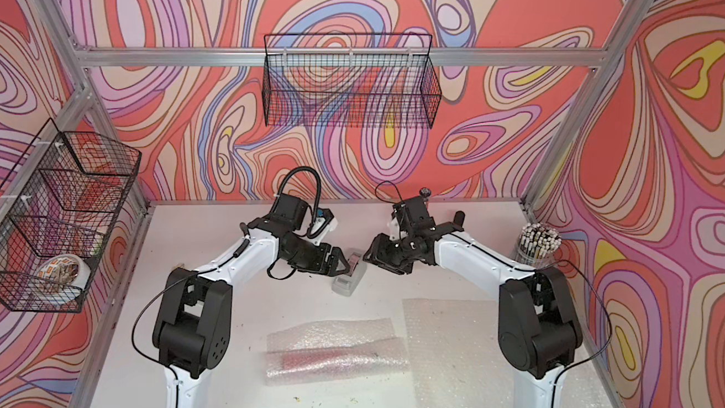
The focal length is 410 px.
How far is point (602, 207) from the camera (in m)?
0.948
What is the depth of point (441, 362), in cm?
90.8
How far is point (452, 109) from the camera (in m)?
1.039
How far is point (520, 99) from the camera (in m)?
1.020
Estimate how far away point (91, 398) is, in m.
0.876
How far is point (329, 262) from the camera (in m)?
0.864
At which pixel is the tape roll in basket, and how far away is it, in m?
(72, 270), 0.727 m
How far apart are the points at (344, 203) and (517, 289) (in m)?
0.758
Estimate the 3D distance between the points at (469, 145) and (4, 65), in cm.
106.2
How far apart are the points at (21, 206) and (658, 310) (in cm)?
121.2
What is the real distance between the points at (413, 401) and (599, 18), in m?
0.908
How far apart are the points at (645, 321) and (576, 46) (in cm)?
61.6
